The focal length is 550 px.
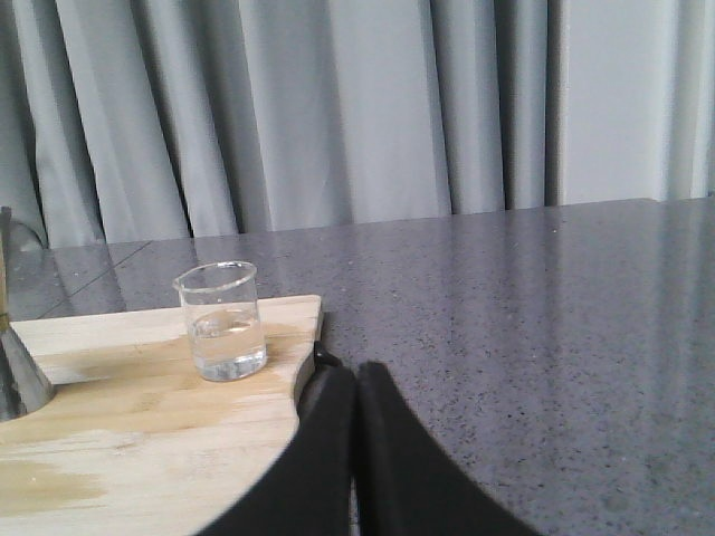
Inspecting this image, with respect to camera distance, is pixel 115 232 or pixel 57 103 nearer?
pixel 57 103

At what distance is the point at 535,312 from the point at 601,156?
38.3cm

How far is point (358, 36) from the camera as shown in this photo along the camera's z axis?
691 mm

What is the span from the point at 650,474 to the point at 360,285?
0.311 m

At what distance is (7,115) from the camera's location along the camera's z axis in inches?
29.03

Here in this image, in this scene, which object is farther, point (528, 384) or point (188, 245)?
point (188, 245)

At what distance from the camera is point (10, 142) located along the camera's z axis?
2.436 feet

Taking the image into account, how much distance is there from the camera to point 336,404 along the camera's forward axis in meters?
0.095

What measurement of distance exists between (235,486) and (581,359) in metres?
0.223

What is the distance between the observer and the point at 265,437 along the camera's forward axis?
0.270m

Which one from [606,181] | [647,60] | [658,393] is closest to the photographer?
[658,393]

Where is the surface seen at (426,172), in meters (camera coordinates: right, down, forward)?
(0.086, -0.111, 0.726)

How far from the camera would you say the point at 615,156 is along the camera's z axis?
711 millimetres

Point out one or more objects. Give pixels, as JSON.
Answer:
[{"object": "beaker", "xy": [223, 321]}]

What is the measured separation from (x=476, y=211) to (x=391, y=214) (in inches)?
4.55

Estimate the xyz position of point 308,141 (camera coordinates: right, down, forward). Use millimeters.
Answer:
(-70, -153, 725)

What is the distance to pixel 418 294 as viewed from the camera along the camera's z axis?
48.0cm

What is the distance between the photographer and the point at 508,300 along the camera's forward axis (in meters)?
0.446
